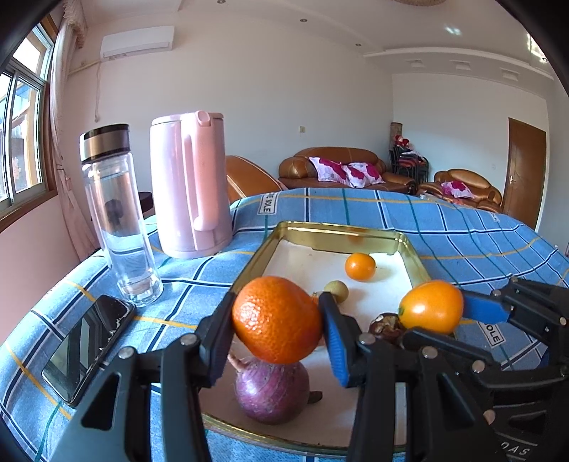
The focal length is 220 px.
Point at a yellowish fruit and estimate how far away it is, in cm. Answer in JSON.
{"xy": [336, 285], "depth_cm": 22.6}
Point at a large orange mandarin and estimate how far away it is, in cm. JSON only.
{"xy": [274, 331], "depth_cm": 8.6}
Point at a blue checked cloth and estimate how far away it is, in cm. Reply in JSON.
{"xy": [462, 228], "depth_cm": 36.3}
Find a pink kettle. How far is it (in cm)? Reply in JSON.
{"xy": [190, 184], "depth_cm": 26.7}
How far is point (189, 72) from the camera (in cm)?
165.2
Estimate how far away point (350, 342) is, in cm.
7.5
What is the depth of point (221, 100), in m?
1.996
